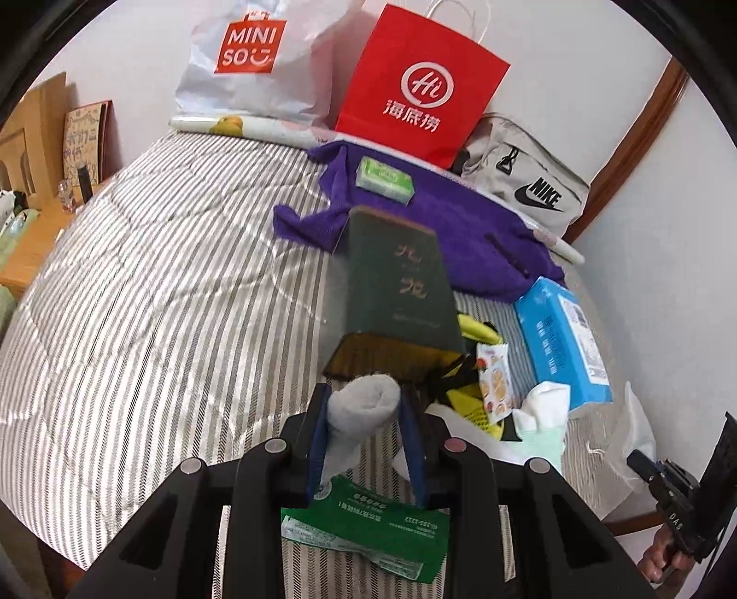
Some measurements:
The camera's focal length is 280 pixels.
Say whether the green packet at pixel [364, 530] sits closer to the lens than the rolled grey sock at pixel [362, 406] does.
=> no
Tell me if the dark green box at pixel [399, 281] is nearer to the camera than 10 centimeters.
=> no
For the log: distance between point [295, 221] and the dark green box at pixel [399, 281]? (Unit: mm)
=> about 114 millimeters
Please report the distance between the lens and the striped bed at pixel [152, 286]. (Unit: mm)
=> about 174 millimeters
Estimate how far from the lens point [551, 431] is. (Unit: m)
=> about 0.180 meters
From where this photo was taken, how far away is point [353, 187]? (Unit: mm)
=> about 326 millimeters
